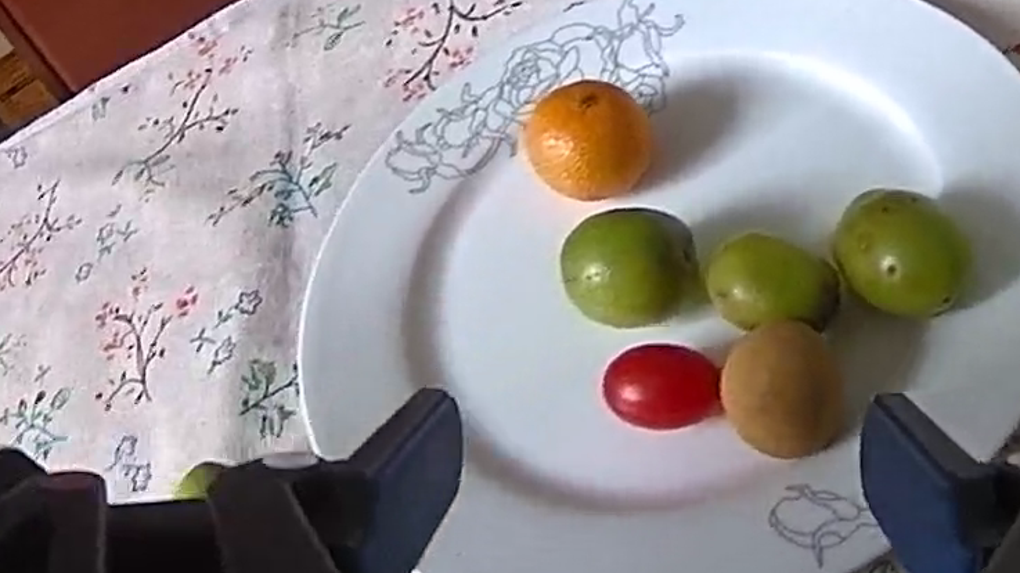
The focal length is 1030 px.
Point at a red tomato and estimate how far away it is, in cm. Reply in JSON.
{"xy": [658, 386], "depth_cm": 21.8}
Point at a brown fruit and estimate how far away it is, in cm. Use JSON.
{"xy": [781, 374], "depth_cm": 20.5}
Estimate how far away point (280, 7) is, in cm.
39.5
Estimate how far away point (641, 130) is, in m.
0.271
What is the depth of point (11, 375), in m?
0.319
